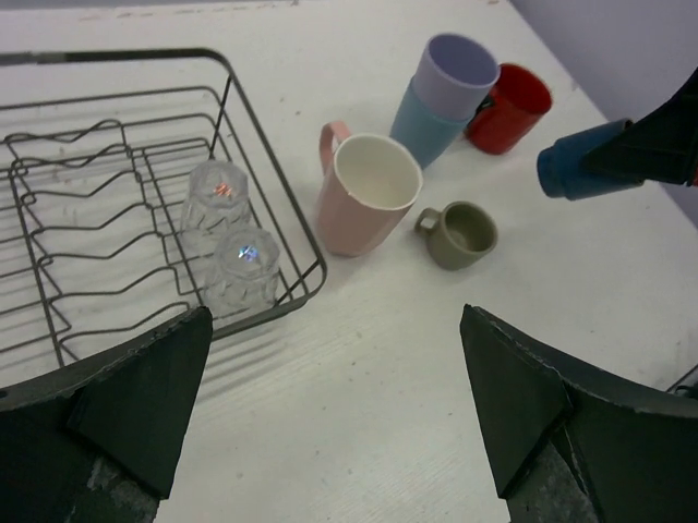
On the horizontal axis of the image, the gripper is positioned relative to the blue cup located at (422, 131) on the left.
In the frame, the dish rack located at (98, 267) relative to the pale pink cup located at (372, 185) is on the left.
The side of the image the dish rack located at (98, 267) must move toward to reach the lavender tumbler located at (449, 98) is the right.
